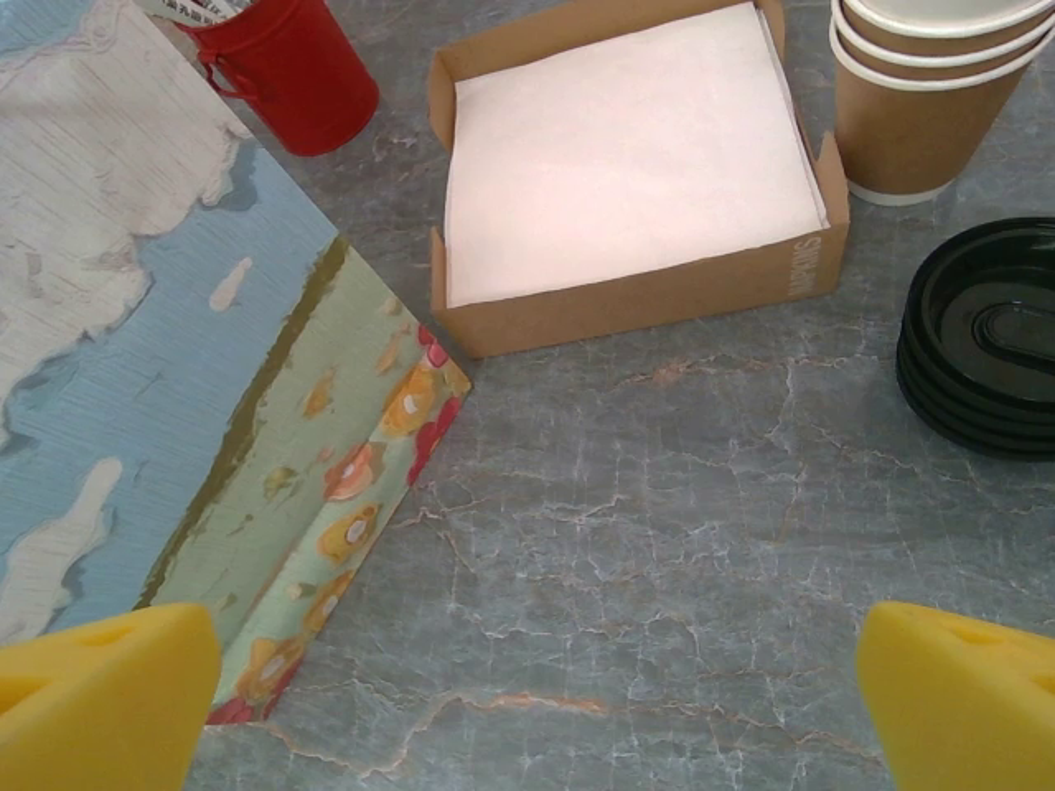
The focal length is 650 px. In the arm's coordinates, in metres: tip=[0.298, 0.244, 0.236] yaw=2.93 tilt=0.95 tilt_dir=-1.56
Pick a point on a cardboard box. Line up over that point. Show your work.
Cardboard box: pixel (635, 150)
Where the gripper would land: (685, 682)
Gap right in the picture ≈ 0.005 m, ignoring height (the point only appears left of the landing spot because of the viewpoint)
Gap up in the picture ≈ 0.281 m
Picture right, in the arm's axes = (cos(yaw), sin(yaw)) = (cos(2.93), sin(2.93)) = (-0.978, 0.210)
Picture up, in the arm's axes = (-sin(yaw), cos(yaw)) = (-0.210, -0.978)
Move = gap right × picture right + gap up × picture up = 0.005 × (-0.978, 0.210) + 0.281 × (-0.210, -0.978) = (-0.064, -0.274) m
Target = tip + move = (0.298, 0.244) + (-0.064, -0.274) = (0.234, -0.030) m
Length of the move = √((-0.064)² + (-0.274)²) = 0.281 m
Lined up to begin with (within 0.02 m)? 0.281 ≥ 0.02, so no
